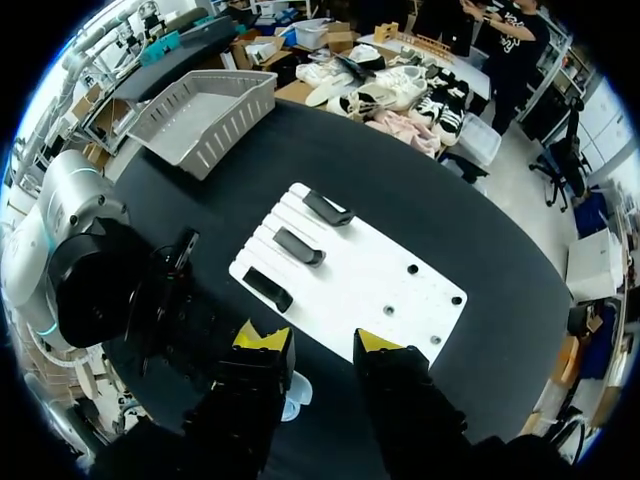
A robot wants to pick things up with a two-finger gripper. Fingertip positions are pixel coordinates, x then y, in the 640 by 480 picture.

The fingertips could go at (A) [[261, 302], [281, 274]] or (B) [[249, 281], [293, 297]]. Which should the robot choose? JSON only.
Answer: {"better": "A", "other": "too_narrow"}

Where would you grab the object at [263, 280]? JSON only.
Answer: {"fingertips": [[261, 302], [282, 275]]}

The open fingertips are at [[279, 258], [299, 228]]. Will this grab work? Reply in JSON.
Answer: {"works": true}

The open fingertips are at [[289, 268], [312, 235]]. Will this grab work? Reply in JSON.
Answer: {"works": true}

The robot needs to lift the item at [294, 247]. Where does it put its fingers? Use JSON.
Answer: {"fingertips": [[290, 265], [310, 237]]}

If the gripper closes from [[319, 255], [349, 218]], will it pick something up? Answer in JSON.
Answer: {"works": false, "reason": "blocked"}

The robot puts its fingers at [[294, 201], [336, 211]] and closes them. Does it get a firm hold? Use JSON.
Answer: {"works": false, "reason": "finger_hits_object"}

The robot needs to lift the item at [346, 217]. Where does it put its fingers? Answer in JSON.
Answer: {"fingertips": [[317, 227], [336, 202]]}

